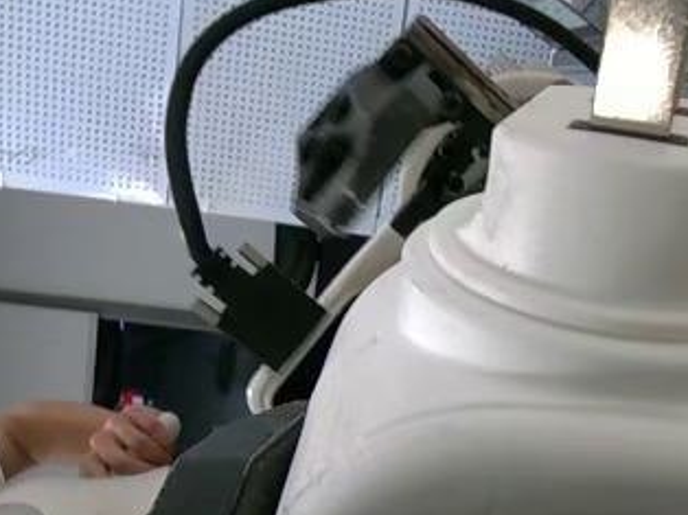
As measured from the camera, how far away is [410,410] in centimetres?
6.4

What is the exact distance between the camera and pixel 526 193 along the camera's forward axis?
6.5 centimetres

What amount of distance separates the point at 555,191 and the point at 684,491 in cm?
2.4

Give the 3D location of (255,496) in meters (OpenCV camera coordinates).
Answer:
(-0.008, 0.021, 0.076)

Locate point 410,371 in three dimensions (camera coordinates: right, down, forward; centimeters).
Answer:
(0.5, 0.9, 6.9)

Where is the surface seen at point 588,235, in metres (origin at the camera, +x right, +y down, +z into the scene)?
(0.018, -0.002, 0.062)

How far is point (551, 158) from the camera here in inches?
2.47

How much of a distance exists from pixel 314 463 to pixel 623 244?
30 mm

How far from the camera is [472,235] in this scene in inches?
2.80

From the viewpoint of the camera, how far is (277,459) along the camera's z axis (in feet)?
0.263

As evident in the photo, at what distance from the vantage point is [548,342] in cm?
6.2

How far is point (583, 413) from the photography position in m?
0.061

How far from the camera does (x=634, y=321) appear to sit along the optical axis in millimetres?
61

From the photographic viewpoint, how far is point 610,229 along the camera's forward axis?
0.061 metres
